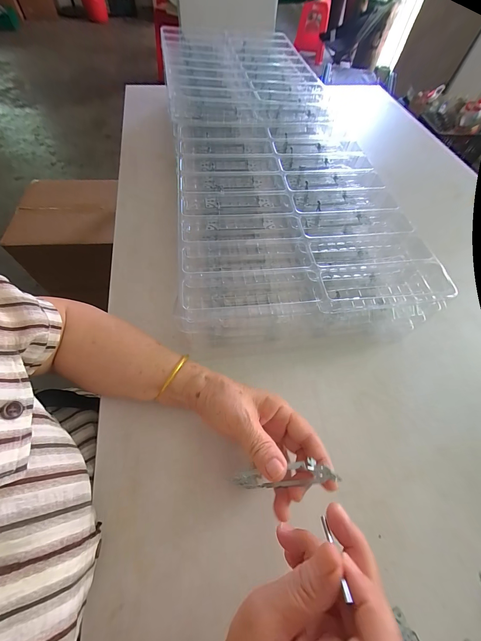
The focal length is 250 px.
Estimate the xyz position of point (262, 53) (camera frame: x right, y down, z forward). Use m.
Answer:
(0.051, -0.633, 0.594)

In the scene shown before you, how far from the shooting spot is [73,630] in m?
0.169

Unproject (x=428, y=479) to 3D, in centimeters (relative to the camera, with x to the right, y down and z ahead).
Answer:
(22.7, 19.2, 30.3)

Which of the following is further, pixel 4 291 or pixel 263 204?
pixel 263 204

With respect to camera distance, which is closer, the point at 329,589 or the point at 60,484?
the point at 329,589

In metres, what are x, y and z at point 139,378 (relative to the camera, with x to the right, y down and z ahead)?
(-0.119, 0.069, 0.296)

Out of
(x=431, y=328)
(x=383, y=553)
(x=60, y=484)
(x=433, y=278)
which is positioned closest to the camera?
(x=60, y=484)

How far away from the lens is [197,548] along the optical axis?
26.3 centimetres

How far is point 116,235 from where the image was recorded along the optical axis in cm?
48.5

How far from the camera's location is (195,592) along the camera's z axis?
24.4 centimetres

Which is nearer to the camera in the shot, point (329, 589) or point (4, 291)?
point (329, 589)

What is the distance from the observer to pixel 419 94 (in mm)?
1749

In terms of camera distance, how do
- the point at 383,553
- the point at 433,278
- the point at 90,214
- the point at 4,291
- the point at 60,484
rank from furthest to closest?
the point at 90,214 > the point at 433,278 > the point at 383,553 > the point at 4,291 > the point at 60,484

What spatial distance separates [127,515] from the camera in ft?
0.893

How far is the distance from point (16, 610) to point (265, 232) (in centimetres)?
42.6

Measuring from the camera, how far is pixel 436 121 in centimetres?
168.2

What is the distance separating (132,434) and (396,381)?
14.45 inches

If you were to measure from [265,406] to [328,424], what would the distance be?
0.124 metres

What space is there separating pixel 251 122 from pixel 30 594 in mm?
674

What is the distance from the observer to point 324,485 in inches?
9.02

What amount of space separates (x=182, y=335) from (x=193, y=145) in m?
0.357

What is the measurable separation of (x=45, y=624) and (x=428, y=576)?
13.44 inches

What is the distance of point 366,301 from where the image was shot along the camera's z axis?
0.318 metres
